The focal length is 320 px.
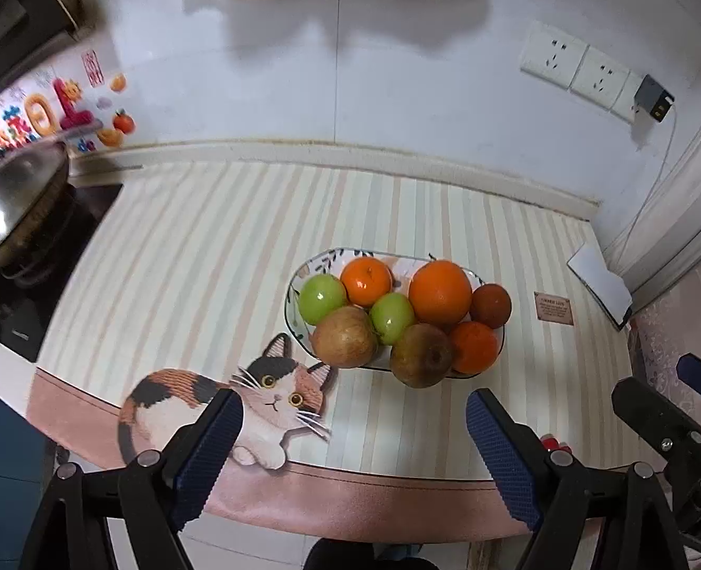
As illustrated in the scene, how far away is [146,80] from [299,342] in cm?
54.4

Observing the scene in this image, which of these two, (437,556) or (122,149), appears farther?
(437,556)

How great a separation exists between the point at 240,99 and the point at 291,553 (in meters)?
1.276

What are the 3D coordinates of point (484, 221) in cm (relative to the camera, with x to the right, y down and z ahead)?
(23.2, -11.3, 52.0)

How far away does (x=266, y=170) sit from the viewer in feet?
1.836

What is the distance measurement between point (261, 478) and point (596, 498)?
0.342 meters

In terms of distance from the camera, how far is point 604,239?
21.10 inches

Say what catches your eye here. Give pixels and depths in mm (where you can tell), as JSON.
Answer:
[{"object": "wok", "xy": [9, 203]}, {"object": "patterned oval plate", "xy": [294, 282], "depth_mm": 406}]

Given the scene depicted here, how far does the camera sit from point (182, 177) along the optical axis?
0.549m

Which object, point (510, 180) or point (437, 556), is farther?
point (437, 556)

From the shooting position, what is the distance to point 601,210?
0.531 meters

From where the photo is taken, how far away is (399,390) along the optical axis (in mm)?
367

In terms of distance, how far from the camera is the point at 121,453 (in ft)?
0.970

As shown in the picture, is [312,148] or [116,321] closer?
[116,321]

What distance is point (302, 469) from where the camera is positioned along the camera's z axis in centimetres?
31.3

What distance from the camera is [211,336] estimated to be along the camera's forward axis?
0.391 m

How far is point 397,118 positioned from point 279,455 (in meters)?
0.516

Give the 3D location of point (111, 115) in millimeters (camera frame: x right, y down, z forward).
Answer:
(-498, -363, 466)
